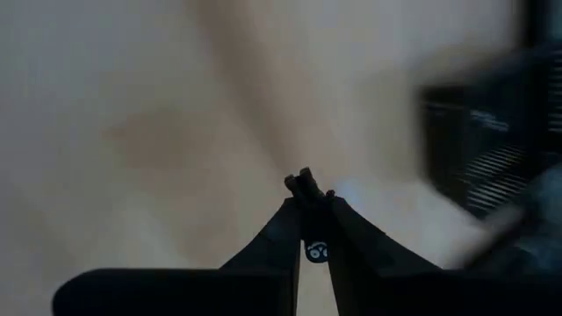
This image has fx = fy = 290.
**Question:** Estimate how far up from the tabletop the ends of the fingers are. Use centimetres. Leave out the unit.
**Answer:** 7.5

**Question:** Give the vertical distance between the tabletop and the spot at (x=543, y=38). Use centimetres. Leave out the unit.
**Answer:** 1.7

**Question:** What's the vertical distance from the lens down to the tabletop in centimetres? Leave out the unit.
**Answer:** 16.3

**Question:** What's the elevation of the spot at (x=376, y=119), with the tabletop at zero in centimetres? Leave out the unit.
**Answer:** 0.0

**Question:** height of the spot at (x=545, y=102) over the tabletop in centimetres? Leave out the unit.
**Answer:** 2.1

